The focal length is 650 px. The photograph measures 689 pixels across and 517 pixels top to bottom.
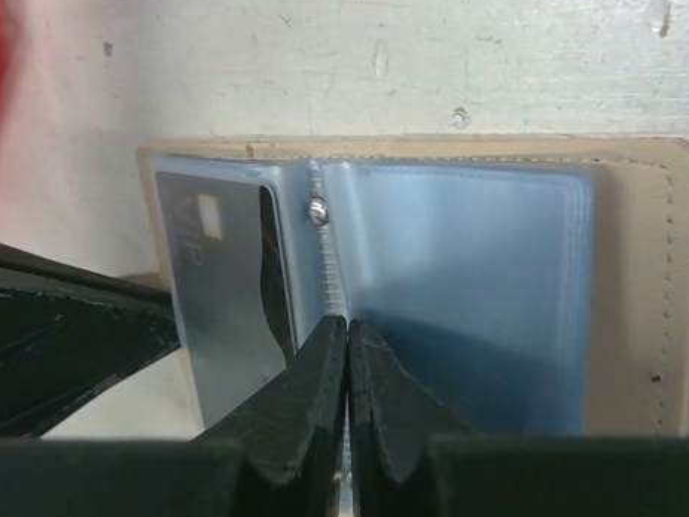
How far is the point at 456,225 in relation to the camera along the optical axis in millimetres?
119

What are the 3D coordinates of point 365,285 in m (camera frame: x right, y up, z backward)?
(0.005, -0.006, -0.142)

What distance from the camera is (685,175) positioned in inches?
3.69

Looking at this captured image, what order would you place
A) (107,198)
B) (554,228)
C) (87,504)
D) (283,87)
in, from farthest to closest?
(107,198) > (283,87) > (554,228) > (87,504)

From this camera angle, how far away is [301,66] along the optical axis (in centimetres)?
14.4

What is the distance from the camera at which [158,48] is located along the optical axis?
0.182m

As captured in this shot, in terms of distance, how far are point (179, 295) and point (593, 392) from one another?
0.408 ft

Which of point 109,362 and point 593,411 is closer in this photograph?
point 593,411

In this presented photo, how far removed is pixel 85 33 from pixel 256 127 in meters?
0.089

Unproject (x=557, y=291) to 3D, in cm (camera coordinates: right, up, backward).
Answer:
(3.6, -0.5, -10.8)

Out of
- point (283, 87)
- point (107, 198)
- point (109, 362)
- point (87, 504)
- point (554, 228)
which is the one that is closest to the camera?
point (87, 504)

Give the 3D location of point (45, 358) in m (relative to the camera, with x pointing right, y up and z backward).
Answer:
(-0.084, -0.028, -0.184)

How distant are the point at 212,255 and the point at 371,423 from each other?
0.328 ft

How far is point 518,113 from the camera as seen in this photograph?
0.361 ft

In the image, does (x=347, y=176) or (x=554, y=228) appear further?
(x=347, y=176)

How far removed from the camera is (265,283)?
0.528 ft

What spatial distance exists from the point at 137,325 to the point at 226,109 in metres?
0.071

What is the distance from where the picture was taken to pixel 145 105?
196 mm

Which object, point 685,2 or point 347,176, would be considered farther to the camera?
point 347,176

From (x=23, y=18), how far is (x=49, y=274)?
112 mm

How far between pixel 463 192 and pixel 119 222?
15.3 centimetres

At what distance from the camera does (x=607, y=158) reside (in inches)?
3.99

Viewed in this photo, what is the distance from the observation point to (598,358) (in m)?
0.112
